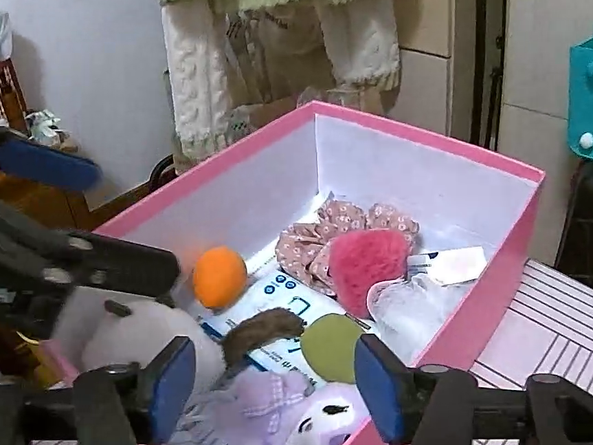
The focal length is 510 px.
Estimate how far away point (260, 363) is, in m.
0.321
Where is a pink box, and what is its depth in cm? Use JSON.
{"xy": [469, 194], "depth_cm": 34.3}
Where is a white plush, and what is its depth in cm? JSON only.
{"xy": [133, 338], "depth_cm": 27.9}
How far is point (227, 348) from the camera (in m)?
0.325
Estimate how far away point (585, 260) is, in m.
0.760
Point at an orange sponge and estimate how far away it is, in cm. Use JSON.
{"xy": [220, 269], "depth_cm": 35.5}
